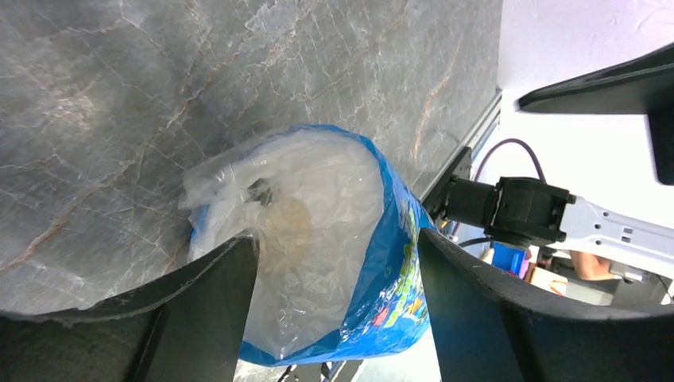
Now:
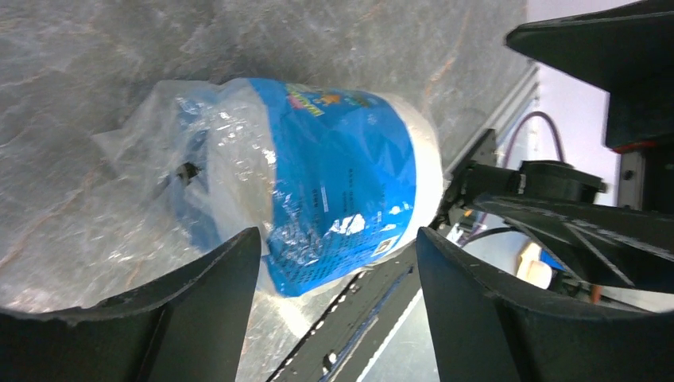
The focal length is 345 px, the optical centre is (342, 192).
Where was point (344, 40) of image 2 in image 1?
[374, 44]
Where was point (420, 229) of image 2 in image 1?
moved
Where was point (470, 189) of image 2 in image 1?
[452, 201]
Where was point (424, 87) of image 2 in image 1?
[425, 99]
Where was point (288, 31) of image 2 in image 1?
[333, 25]
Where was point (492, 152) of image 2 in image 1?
[468, 168]
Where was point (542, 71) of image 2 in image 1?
[503, 99]
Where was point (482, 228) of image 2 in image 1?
[454, 239]
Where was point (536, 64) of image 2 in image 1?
[501, 93]
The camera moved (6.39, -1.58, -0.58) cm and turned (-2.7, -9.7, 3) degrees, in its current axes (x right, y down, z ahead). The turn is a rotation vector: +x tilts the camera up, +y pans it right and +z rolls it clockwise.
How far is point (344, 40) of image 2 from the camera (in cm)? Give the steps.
Same point in image 1: (374, 44)
Lens distortion: small
Without the rotation = (374, 44) rotated by (2.7, 9.7, -3) degrees = (427, 16)
Parallax in x = 427 - 344 = 83 px
Pixels from centre = 427 - 342 = 85 px
Depth = (focal length * move right - pixels from centre * move ahead) / parallax = (345 * 6.39 - 85 * (-0.58)) / 83 = (2204.55 - (-49.3)) / 83 = 2253.85 / 83 = 27.2 cm
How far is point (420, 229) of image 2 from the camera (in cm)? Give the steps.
Same point in image 1: it moved, so can't triangulate
Depth ≈ 14.3 cm
